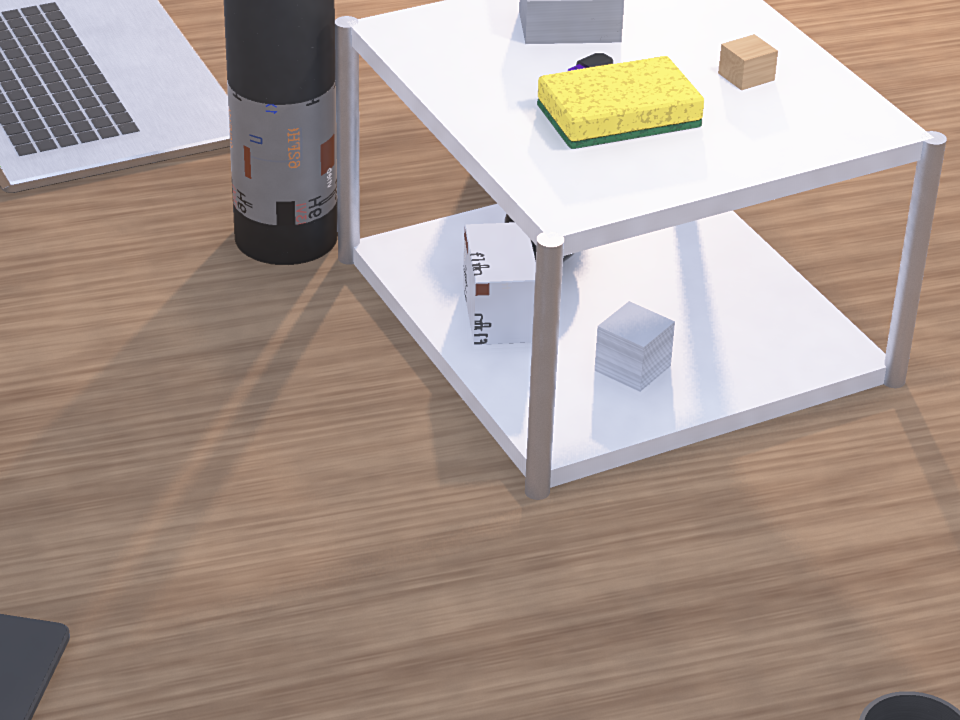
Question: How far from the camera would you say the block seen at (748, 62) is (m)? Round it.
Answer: Around 1.7 metres.

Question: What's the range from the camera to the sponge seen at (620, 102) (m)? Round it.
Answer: Around 1.7 metres.

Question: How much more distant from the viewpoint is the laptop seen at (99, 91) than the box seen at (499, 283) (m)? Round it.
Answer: Around 0.3 metres.

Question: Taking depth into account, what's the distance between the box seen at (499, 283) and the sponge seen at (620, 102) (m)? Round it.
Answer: Around 0.2 metres.

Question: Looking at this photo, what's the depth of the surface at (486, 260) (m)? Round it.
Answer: Around 1.8 metres.

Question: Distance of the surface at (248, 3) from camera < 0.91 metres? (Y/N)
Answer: N.

